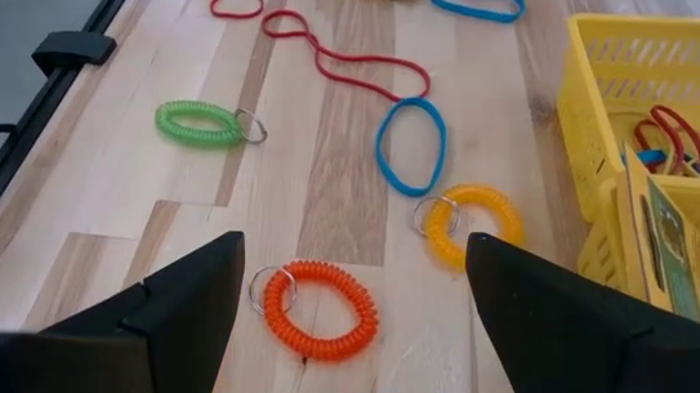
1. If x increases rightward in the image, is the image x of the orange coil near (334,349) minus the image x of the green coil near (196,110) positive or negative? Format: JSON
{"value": "positive"}
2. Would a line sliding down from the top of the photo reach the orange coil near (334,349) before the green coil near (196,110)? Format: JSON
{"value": "no"}
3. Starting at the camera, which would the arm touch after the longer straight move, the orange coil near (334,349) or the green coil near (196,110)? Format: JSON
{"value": "the green coil"}
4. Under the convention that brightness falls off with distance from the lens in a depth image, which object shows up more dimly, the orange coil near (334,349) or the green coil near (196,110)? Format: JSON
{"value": "the green coil"}
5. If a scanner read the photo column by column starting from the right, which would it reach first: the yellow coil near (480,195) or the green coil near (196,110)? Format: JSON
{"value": "the yellow coil"}
